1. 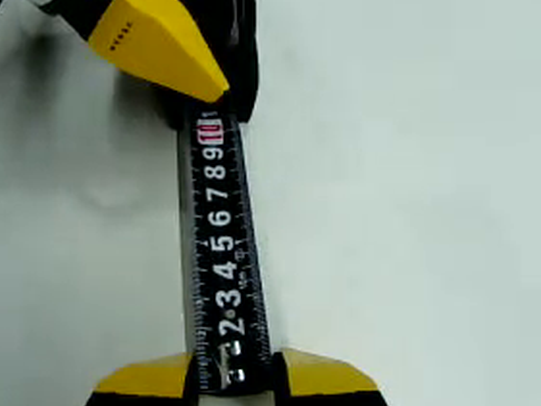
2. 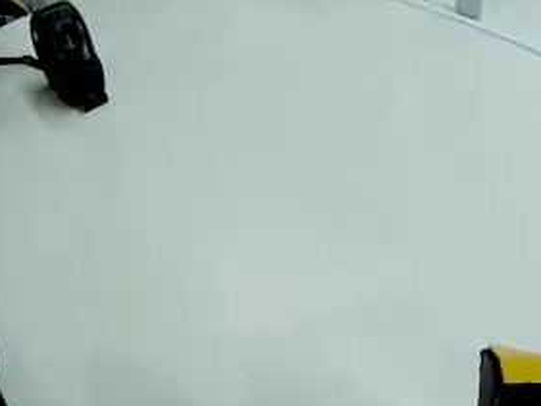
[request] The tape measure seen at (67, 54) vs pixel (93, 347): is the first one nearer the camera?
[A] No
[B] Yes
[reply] A
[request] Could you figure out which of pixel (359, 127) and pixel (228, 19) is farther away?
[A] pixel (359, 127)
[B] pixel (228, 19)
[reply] B
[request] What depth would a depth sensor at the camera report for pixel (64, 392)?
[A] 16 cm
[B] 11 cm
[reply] A
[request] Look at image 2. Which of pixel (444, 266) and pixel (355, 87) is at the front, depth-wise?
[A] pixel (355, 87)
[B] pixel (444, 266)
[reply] B
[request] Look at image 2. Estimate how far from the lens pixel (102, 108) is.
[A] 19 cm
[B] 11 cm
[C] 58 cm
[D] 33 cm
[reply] D
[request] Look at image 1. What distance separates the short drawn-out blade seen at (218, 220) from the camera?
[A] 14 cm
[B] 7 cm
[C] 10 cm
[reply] A
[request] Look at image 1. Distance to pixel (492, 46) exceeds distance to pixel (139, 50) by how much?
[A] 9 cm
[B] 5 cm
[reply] A
